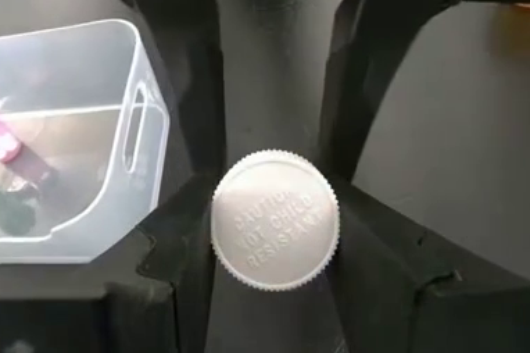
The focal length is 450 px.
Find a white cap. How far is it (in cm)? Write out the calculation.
Pixel: (278, 218)
Opposite edges: (275, 150), (275, 291)
Apparent span = 291 − 150 = 141 px
Actual span ≈ 2.8 cm
Distance = focal length × actual span ÷ apparent span = 450 × 2.8 ÷ 141 = 8.9 cm
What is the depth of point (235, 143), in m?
0.309
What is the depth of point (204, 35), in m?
0.117
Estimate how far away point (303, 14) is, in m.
0.362
